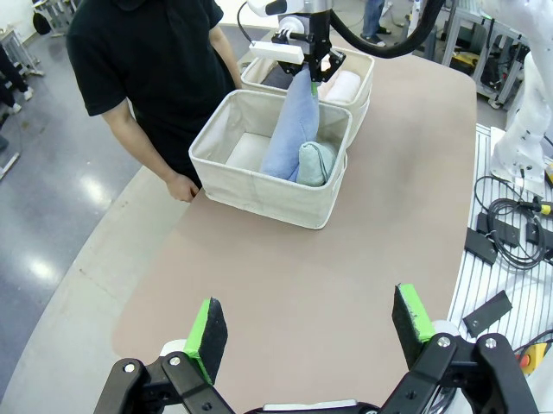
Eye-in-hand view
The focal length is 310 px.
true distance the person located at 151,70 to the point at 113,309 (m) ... 1.30
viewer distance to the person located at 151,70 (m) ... 0.64
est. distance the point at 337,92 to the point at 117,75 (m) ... 0.53
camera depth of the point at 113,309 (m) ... 1.45
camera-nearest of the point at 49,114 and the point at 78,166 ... point at 78,166
